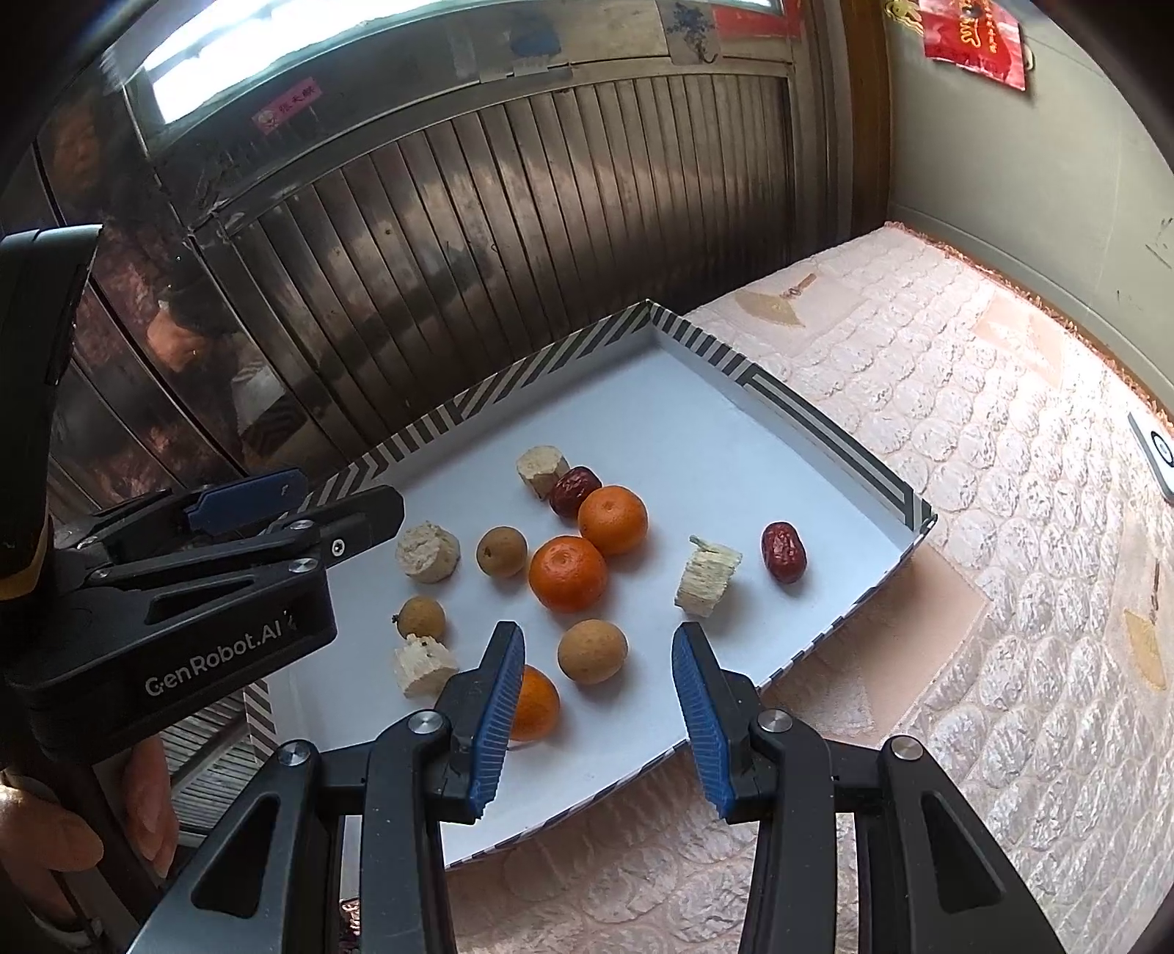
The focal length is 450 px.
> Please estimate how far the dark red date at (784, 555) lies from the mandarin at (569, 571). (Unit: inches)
3.7 in
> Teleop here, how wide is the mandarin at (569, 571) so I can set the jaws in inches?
1.3 in
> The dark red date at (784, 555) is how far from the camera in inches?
7.2 in
